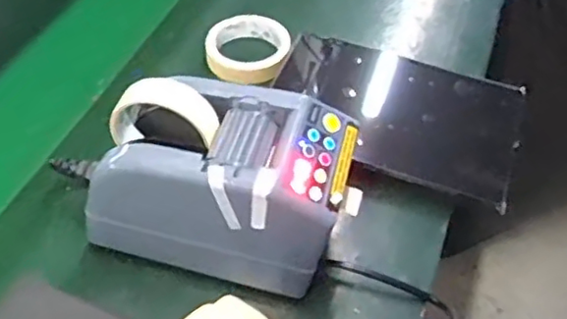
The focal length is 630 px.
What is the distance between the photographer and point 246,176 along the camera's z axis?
451 millimetres

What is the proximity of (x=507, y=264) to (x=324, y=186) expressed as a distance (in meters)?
1.018

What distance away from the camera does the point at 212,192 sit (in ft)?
1.488

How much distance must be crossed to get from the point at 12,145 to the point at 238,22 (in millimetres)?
293

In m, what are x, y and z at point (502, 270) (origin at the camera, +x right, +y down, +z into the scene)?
(0.465, 0.236, 1.346)

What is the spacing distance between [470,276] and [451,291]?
0.052m

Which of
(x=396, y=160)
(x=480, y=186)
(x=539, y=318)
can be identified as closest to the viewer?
(x=480, y=186)

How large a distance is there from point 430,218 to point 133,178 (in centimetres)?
28.4

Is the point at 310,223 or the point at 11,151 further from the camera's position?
the point at 11,151

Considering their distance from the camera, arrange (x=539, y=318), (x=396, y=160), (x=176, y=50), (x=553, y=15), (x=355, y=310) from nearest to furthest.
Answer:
1. (x=355, y=310)
2. (x=396, y=160)
3. (x=176, y=50)
4. (x=553, y=15)
5. (x=539, y=318)

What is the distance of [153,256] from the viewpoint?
54.2 cm

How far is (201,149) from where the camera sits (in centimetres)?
47.8

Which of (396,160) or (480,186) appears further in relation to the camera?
(396,160)

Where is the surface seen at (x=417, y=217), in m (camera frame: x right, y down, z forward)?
(0.128, 0.055, 0.603)

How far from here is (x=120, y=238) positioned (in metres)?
0.531

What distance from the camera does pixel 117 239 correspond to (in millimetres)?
533

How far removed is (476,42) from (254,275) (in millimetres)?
427

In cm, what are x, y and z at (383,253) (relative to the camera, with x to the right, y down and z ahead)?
(9.4, 8.9, 59.5)

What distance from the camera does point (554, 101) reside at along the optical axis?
1.209 m

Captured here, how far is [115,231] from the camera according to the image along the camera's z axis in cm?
52.6

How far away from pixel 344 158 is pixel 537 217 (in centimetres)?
103.7

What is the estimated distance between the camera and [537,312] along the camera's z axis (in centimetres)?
133.6

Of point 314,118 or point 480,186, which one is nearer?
point 314,118
